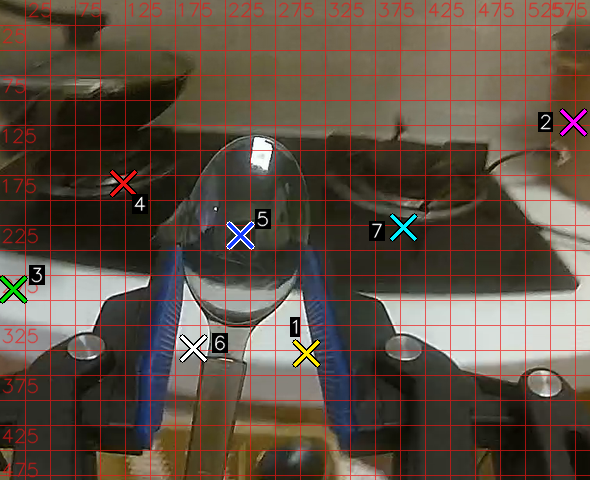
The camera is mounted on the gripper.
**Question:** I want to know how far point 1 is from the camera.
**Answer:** ~35.7 centimetres

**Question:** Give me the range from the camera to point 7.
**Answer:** ~52.4 centimetres

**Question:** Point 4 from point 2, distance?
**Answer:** ~61.7 centimetres

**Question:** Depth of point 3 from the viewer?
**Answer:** ~38.1 centimetres

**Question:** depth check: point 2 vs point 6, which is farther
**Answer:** point 2

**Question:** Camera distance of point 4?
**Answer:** ~56.5 centimetres

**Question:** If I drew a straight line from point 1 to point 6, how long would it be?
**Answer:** ~8.5 centimetres

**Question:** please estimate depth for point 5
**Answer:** ~12.3 centimetres

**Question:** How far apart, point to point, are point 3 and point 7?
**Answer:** ~40.6 centimetres

